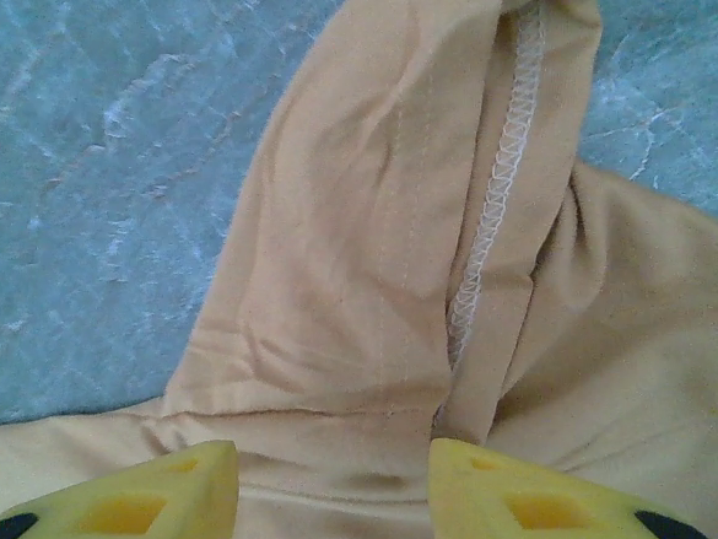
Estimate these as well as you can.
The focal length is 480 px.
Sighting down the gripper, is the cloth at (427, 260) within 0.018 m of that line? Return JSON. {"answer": false}
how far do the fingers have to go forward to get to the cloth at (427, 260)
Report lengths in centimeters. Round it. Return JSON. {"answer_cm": 4}
